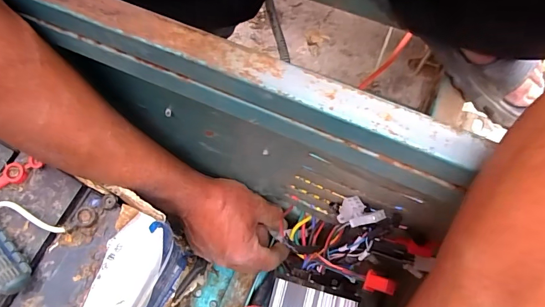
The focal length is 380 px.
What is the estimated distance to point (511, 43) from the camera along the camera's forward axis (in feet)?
1.339

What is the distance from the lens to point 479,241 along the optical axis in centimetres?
15.8

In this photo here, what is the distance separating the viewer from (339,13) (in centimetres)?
97.6

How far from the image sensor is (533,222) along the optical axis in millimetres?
142

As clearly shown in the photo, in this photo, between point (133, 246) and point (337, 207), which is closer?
point (133, 246)

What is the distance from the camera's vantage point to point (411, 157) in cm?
20.7

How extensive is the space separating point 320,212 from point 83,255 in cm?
23.4

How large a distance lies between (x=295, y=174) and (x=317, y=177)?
0.87 inches

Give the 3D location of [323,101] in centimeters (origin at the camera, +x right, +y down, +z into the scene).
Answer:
(2.4, -2.5, 20.0)

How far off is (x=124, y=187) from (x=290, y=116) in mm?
162

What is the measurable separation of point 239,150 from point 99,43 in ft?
0.488

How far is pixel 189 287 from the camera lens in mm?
433

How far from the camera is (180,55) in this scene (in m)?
0.201

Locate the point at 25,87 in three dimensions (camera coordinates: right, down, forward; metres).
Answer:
(-0.144, -0.039, 0.206)

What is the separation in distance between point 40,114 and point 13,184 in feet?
0.413

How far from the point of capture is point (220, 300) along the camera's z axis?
0.452 metres

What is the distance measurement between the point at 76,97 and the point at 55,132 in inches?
1.05

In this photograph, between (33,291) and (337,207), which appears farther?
(337,207)

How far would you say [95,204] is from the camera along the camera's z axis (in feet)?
1.011

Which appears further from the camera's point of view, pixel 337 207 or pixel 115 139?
pixel 337 207

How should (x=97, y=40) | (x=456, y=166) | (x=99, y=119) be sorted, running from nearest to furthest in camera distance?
(x=456, y=166) < (x=97, y=40) < (x=99, y=119)

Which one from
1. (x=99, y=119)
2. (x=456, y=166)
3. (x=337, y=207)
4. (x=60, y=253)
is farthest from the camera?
(x=337, y=207)

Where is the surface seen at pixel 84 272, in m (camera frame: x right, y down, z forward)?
(-0.154, 0.097, 0.283)
